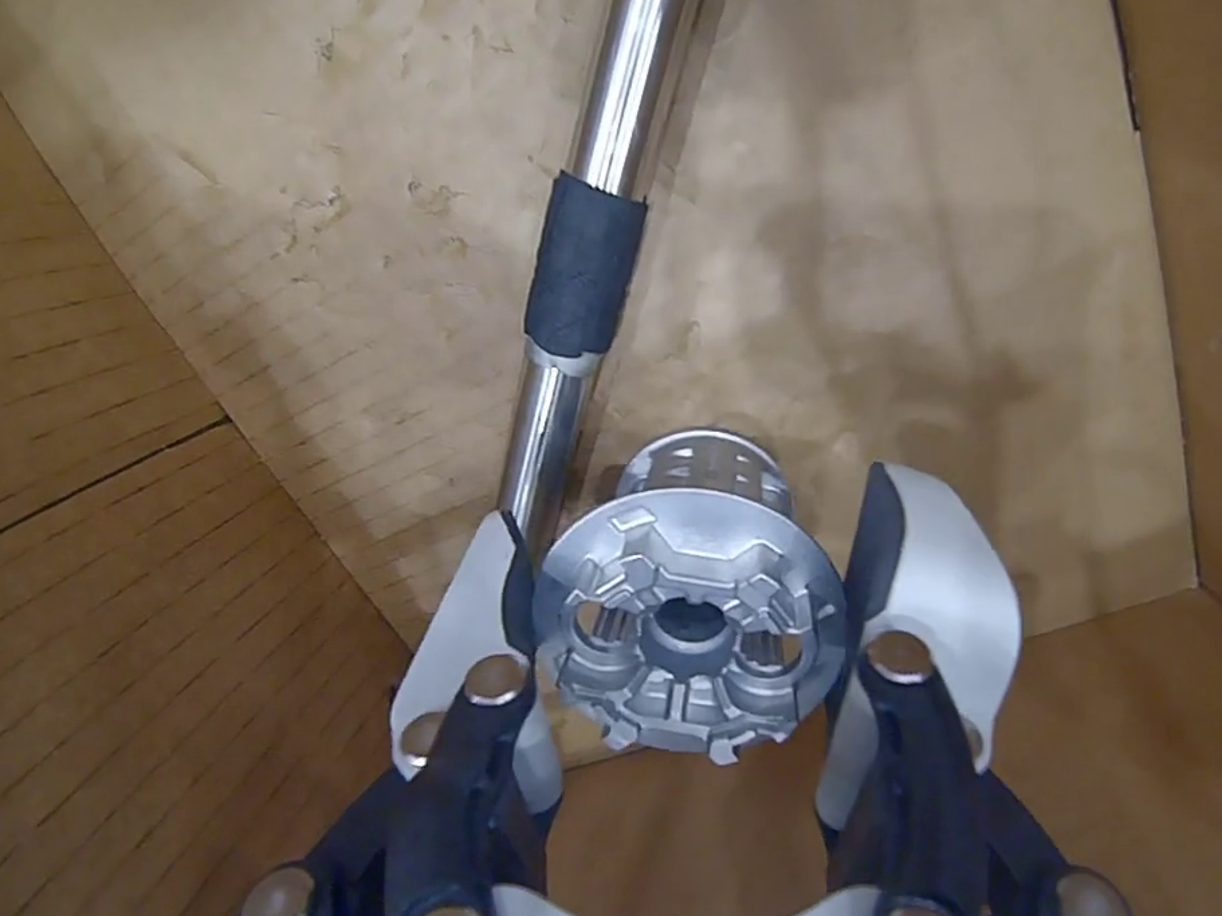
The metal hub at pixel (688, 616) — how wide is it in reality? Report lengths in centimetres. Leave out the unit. 5.3
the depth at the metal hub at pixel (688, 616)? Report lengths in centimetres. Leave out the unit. 12.3
